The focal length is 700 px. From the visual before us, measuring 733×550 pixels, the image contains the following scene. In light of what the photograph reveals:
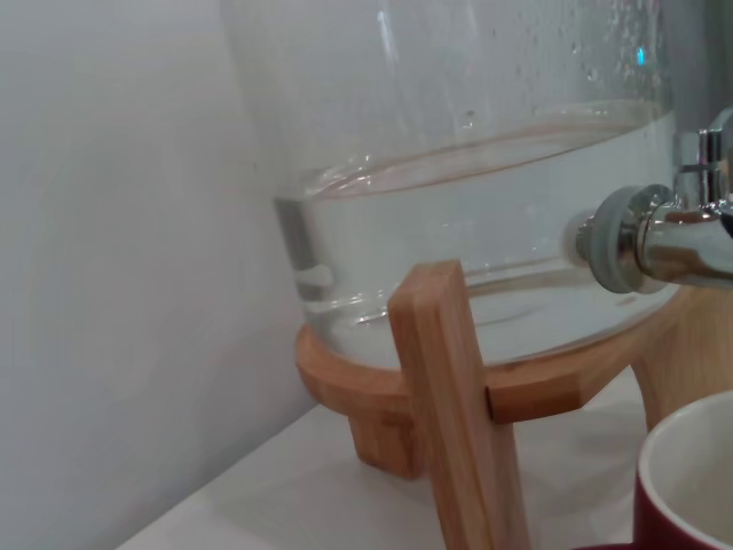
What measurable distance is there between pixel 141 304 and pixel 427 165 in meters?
0.215

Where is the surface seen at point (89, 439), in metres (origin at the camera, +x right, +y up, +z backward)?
(-0.135, -0.081, -0.354)

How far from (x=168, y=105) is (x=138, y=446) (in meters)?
0.183

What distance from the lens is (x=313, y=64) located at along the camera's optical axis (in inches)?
8.75

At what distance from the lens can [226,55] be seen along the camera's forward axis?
0.406 m

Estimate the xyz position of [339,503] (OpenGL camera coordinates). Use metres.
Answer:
(-0.010, -0.112, -0.348)

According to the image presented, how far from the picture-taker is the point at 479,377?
20.4cm

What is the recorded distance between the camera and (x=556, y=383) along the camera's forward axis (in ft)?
0.671

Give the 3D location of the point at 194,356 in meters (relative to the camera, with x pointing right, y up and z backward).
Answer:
(-0.094, -0.045, -0.397)

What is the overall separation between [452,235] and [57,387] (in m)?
0.227

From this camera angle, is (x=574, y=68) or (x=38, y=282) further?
(x=38, y=282)

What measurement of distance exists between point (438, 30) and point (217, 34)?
236 millimetres

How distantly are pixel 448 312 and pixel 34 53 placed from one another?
0.822 ft

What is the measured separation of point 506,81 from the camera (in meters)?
0.198

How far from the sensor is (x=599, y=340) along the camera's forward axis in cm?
22.0

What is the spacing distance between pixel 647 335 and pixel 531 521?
11.6 centimetres

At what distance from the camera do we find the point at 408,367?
18.3 centimetres

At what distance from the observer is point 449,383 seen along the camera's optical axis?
18.3 centimetres

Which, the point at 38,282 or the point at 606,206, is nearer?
the point at 606,206

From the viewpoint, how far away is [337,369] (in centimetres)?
24.6

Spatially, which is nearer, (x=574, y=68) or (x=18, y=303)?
(x=574, y=68)
